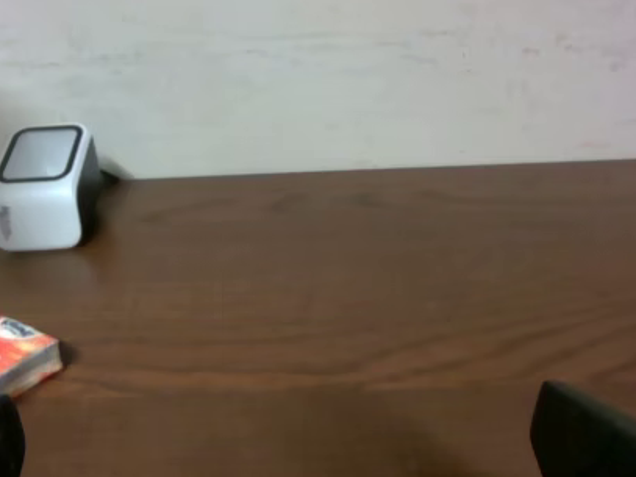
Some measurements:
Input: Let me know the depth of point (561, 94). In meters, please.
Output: I'd say 0.596 m.
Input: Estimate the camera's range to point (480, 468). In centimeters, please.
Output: It's roughly 27.1 cm from the lens.
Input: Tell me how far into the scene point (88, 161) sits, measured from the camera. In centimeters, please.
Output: The depth is 48.5 cm.
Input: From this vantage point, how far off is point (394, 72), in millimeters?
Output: The depth is 565 mm.
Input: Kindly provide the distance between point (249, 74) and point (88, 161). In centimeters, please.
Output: ~19.5 cm
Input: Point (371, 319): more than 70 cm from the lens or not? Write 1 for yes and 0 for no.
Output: 0
